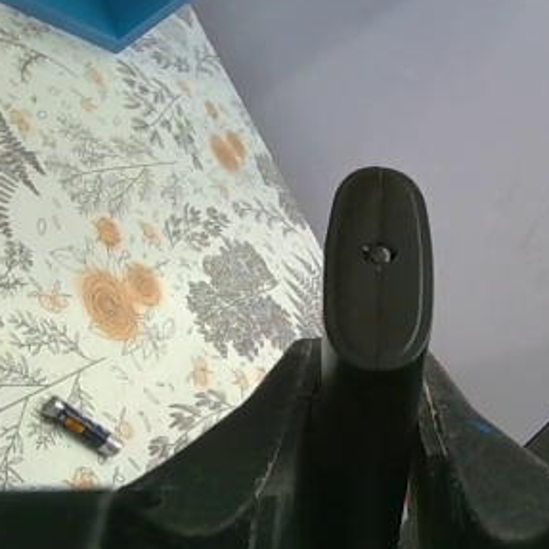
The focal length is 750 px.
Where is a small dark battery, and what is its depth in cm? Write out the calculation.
Location: (58, 412)
Opposite edges: (44, 402), (119, 449)
Apparent size = √((119 − 44)² + (449 − 402)²) = 89 px
True size ≈ 4.3 cm
Depth = focal length × true size / apparent size = 750 × 4.3 / 89 = 36.2 cm
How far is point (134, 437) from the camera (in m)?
0.391
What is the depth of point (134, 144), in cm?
54.0
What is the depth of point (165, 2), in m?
0.559
